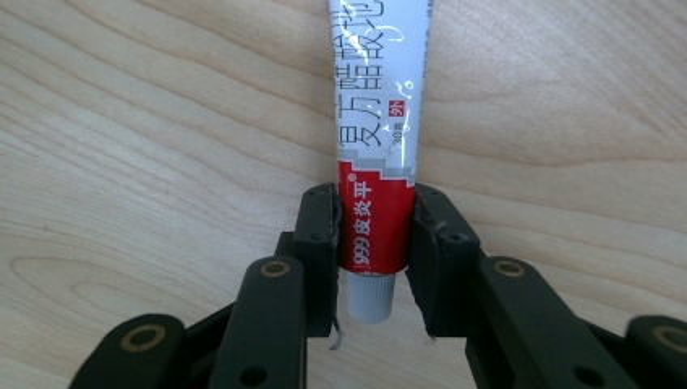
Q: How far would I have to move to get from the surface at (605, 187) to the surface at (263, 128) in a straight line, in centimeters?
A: In the real scene, the surface at (605, 187) and the surface at (263, 128) are separated by 10.6 centimeters, point to point.
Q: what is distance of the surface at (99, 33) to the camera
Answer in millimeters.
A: From the lens, the surface at (99, 33) is about 95 millimeters away.
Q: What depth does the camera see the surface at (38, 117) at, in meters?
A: The surface at (38, 117) lies at roughly 0.104 meters from the camera.
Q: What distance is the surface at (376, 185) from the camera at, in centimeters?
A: The surface at (376, 185) is at a depth of 7.8 centimeters.
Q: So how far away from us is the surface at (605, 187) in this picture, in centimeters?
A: The camera is separated from the surface at (605, 187) by 10.8 centimeters.
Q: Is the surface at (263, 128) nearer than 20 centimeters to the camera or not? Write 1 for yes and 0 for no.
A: 1
